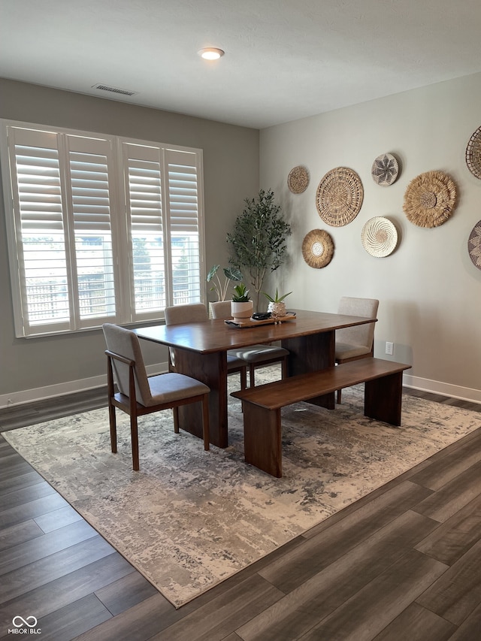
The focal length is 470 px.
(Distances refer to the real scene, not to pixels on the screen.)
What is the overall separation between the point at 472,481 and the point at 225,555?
156cm

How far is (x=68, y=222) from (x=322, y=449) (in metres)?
3.01

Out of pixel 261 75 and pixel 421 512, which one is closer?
pixel 421 512

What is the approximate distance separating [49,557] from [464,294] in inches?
147

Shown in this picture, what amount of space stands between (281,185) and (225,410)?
341 centimetres

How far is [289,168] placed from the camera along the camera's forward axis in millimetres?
5574

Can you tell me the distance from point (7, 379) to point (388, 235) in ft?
12.5

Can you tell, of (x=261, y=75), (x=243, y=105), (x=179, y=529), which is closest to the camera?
(x=179, y=529)

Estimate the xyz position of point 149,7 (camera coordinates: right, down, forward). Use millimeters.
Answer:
(-531, -1818, 2730)

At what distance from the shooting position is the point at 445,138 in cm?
415

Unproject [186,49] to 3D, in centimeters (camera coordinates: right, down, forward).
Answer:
(-38, -193, 335)

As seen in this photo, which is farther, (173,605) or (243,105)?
(243,105)

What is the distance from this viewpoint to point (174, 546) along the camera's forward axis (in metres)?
2.19

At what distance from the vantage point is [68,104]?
4.29m

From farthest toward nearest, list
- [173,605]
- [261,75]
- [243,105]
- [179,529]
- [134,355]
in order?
[243,105], [261,75], [134,355], [179,529], [173,605]

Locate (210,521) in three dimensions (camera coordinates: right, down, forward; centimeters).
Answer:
(-15, 102, 239)

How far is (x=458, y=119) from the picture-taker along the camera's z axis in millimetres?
4059

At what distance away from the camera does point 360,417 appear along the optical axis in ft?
12.4

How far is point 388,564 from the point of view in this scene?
6.72ft

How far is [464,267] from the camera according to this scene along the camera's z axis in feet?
13.5

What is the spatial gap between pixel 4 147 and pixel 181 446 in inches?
114

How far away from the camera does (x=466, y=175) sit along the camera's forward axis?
4039mm
